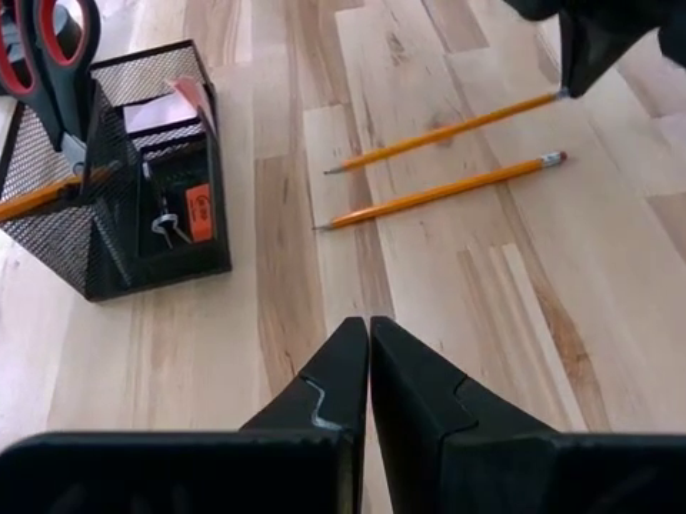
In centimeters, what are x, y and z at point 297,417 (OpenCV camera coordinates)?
(-0.6, 2.1, 6.1)

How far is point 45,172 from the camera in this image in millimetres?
283

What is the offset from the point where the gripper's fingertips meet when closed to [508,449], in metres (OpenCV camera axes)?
(0.008, -0.002, -0.066)

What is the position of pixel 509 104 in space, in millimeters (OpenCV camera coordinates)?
(136, -124, 381)

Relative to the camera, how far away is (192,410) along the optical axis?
0.28 m

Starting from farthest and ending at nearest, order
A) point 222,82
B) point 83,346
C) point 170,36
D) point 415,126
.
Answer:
1. point 170,36
2. point 222,82
3. point 415,126
4. point 83,346

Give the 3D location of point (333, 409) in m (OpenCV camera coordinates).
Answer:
(-0.001, 0.021, 0.063)

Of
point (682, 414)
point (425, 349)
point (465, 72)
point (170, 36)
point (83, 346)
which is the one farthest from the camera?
point (170, 36)

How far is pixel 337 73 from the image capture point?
428 mm

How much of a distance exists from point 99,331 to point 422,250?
0.748 feet

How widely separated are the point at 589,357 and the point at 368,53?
32.5cm

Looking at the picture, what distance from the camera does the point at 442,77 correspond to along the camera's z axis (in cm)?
40.8

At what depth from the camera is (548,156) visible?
0.34 meters

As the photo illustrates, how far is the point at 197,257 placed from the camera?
0.31 meters

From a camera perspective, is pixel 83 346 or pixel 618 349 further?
pixel 83 346

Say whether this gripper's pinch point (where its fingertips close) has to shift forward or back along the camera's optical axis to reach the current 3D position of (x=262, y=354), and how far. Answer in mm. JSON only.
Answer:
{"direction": "forward", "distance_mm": 181}

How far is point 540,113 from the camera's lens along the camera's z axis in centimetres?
37.2

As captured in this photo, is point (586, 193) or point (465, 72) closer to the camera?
point (586, 193)

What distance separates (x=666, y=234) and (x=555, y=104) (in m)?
0.14

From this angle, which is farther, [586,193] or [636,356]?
[586,193]

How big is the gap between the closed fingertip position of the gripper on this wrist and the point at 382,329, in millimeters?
13

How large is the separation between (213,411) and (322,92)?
0.936 ft

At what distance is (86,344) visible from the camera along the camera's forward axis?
0.31 metres

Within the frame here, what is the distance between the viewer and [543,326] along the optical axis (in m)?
0.28

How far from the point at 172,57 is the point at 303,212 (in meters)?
0.19

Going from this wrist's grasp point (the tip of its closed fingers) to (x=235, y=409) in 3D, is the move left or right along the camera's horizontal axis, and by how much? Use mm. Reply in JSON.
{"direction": "left", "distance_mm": 72}

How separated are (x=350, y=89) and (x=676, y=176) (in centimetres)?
26.0
